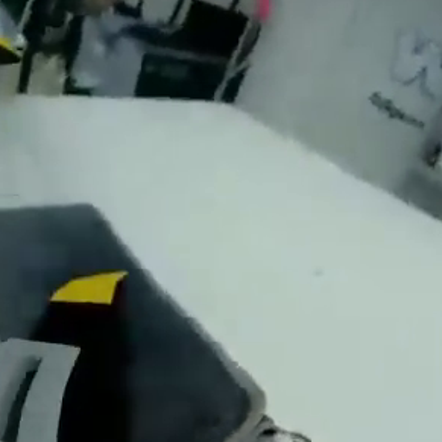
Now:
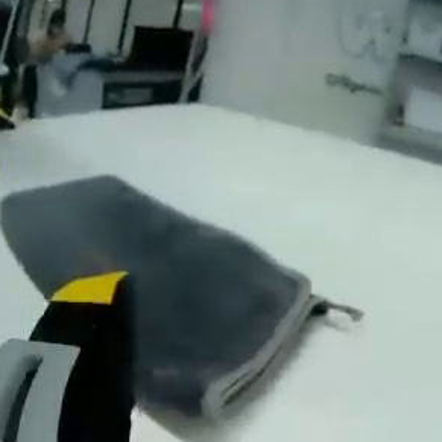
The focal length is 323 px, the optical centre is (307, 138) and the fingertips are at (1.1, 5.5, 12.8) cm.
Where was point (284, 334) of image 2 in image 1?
out of view
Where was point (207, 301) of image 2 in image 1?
[145, 400]
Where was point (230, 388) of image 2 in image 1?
out of view
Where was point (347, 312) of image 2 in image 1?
[296, 438]
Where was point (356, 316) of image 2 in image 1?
out of view
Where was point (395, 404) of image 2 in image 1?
out of view
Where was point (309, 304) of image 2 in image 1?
[258, 428]
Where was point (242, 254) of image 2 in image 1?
[197, 350]
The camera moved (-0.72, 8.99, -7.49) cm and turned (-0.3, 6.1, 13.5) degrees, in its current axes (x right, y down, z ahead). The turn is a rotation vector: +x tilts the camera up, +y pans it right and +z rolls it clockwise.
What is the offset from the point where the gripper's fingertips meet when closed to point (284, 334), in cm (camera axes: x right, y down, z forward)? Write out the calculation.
In image 1: out of view, so can't triangulate
Estimated depth ≈ 20.6 cm
Right of the camera ≈ -1.6 cm
Down from the camera ≈ 14.5 cm
From the fingertips = (right, down, depth) - fingertips = (-1.6, 14.5, 20.6) - (1.1, 5.5, 12.8) = (-2.7, 9.0, 7.8) cm
Would closing now pinch that exact spot? no
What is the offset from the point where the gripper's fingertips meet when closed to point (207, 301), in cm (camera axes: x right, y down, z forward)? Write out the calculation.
In image 1: (145, 400)
Lens distortion: too large to triangulate
Estimated depth ≈ 22.0 cm
Right of the camera ≈ -7.8 cm
Down from the camera ≈ 12.8 cm
From the fingertips = (right, down, depth) - fingertips = (-7.8, 12.8, 22.0) - (1.1, 5.5, 12.8) = (-8.9, 7.3, 9.2) cm
Would closing now pinch that exact spot? no
